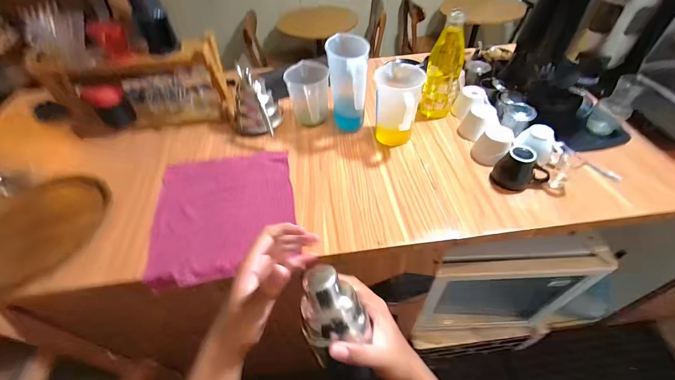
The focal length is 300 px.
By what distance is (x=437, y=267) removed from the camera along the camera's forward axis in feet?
2.227

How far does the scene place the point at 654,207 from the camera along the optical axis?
66.9 centimetres

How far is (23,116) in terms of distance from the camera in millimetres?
893

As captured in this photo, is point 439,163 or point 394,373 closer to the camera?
point 394,373

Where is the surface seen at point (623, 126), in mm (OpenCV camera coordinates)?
(724, -162, 751)

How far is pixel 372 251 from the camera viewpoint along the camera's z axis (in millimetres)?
577

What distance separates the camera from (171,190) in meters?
0.683

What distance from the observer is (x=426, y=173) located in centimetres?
71.1

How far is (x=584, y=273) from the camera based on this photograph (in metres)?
0.812

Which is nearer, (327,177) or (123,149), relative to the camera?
(327,177)

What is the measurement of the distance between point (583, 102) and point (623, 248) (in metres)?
0.767

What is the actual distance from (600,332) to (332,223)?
4.331 feet

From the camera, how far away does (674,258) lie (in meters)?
1.010

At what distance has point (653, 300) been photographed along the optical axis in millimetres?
1100

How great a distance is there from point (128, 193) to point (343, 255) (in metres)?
0.528

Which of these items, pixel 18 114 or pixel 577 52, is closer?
pixel 577 52

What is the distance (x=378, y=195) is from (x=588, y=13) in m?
0.604

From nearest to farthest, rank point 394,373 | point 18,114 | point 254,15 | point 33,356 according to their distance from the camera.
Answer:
point 394,373 → point 33,356 → point 18,114 → point 254,15

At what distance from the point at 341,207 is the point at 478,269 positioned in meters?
0.548

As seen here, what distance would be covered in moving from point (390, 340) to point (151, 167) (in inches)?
27.89

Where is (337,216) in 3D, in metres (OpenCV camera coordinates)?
(0.000, 0.056, 0.627)

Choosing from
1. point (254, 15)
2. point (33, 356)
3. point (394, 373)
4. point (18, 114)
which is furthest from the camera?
point (254, 15)

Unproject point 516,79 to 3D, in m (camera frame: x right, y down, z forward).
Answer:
(0.539, -0.331, 0.893)
